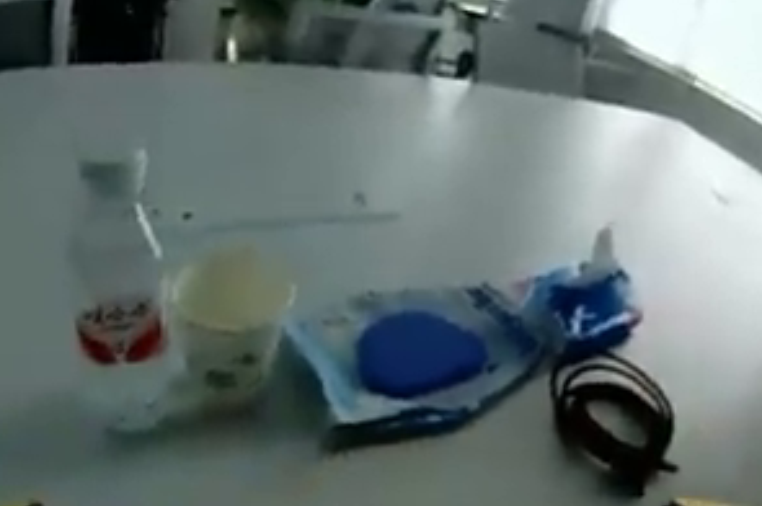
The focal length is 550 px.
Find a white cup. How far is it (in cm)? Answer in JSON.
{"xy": [231, 295], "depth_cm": 33.8}
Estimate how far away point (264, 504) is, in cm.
29.3
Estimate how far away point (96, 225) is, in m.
0.244
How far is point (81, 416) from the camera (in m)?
0.312
